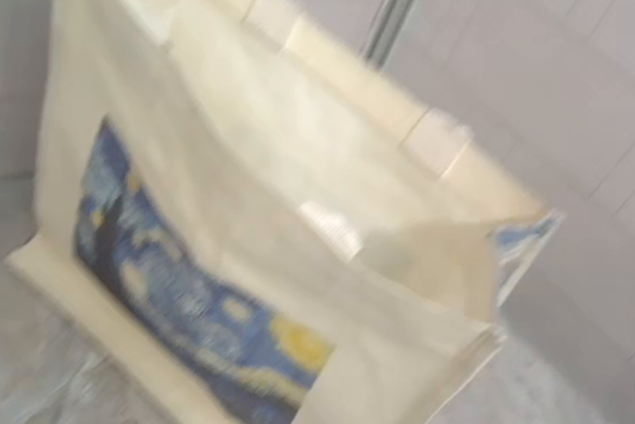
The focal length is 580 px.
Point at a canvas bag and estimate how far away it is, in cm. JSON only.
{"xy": [289, 242], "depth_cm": 30.7}
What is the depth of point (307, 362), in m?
0.377
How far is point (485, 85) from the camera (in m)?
0.793
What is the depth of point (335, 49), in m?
0.434
